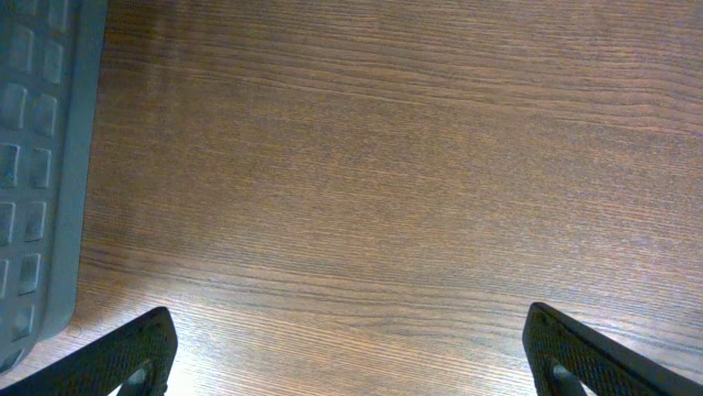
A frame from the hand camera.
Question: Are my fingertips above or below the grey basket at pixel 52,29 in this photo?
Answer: Below.

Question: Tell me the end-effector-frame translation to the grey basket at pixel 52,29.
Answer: Left: 20.5 cm, up: 7.0 cm, forward: 19.7 cm.

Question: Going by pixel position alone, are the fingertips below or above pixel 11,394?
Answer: Above.

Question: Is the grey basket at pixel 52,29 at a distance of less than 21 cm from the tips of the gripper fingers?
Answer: No.

